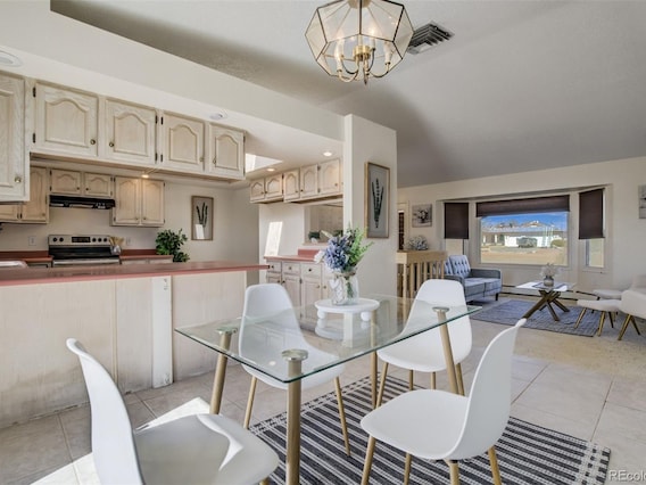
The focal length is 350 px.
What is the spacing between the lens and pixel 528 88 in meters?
4.15

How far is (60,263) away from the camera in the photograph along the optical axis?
455cm

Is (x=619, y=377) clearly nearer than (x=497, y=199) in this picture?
Yes

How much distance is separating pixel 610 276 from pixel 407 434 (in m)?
6.05

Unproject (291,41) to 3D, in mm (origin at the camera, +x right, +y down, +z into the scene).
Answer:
(-273, -1743, 3000)

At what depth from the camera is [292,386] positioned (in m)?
1.13

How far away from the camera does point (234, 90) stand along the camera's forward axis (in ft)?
9.00

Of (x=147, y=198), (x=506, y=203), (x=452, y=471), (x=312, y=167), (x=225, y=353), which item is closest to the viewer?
(x=452, y=471)

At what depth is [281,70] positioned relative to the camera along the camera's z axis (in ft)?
11.5

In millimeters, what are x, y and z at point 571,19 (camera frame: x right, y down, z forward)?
(2252, -2018, 3169)

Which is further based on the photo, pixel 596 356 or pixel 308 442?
pixel 596 356

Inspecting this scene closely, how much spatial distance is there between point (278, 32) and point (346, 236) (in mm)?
1999

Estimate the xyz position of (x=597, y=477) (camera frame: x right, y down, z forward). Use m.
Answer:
(1.26, 1.08, 1.61)

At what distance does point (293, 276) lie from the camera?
4.64 meters

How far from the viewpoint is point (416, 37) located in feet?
10.2

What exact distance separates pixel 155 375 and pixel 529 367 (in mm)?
3095

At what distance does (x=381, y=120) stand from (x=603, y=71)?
250cm

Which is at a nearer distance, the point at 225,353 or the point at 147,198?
the point at 225,353

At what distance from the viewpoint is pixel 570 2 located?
298 centimetres

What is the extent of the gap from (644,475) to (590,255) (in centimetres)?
548

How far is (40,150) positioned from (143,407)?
1786 millimetres

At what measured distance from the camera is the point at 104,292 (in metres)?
2.37

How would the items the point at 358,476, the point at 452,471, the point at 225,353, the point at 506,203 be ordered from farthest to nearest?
the point at 506,203
the point at 358,476
the point at 225,353
the point at 452,471
